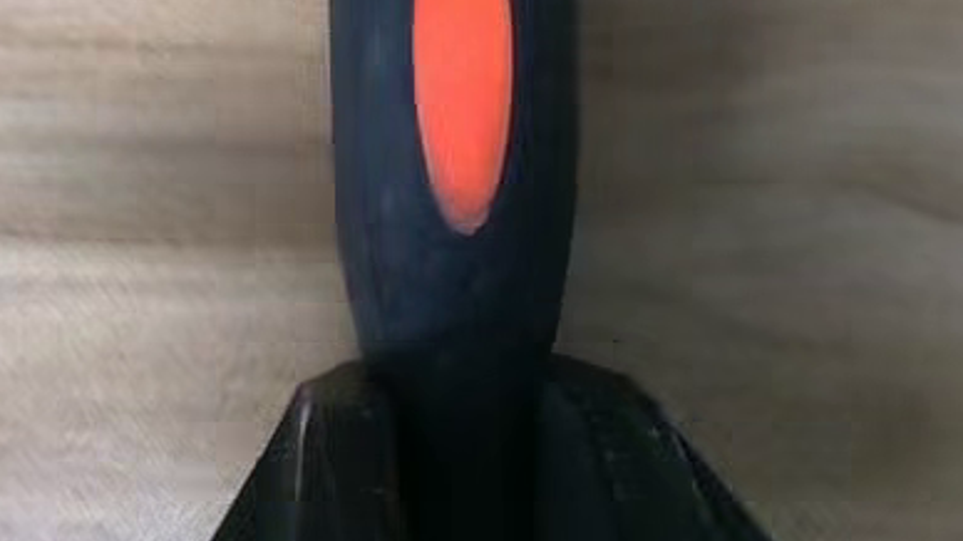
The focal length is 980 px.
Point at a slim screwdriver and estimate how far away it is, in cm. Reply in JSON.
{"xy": [450, 130], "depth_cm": 8.7}
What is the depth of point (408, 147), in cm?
8.8
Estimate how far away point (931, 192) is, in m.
0.112
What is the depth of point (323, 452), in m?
0.079
